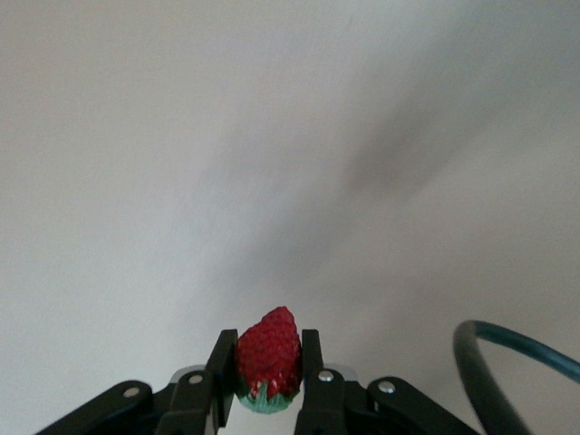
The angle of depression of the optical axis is 64 degrees.
